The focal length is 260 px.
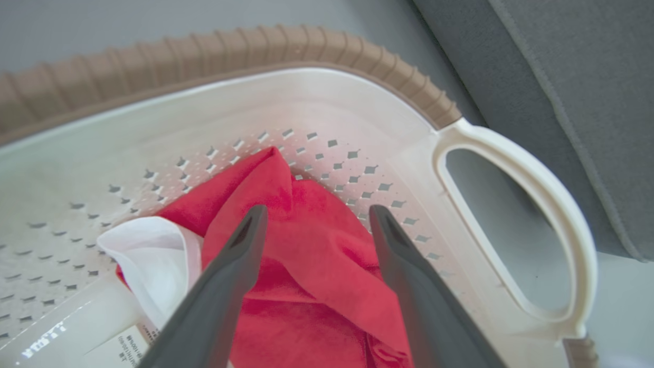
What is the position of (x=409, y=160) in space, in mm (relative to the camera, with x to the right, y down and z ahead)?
(37, -11, 117)

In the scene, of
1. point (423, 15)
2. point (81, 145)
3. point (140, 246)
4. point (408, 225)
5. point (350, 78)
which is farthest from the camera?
point (423, 15)

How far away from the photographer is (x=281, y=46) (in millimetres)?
68

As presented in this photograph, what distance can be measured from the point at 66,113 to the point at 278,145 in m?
0.080

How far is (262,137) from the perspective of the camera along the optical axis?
107 millimetres

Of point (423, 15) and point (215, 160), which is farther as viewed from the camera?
point (423, 15)

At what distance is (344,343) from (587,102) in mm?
312

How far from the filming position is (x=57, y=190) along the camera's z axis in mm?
63

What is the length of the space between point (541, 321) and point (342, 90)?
0.138 metres

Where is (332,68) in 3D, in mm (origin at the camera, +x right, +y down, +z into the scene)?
(2, -37, 83)

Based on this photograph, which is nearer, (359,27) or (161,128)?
(161,128)

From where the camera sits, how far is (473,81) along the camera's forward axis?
314 mm

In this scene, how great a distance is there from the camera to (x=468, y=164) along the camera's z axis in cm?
32.9

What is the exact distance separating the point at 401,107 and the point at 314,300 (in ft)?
0.283

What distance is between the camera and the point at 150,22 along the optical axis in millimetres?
192

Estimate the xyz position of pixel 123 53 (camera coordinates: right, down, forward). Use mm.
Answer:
(-38, -25, 46)

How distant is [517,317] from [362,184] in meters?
0.098

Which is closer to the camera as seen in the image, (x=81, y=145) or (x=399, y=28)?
(x=81, y=145)

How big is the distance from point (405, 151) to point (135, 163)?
10.0cm

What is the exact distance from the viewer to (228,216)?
113mm

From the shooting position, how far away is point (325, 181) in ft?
0.492

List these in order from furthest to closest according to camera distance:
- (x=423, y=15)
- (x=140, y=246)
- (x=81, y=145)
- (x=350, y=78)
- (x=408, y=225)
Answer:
(x=423, y=15), (x=408, y=225), (x=140, y=246), (x=350, y=78), (x=81, y=145)

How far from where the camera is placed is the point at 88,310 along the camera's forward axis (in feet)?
0.432
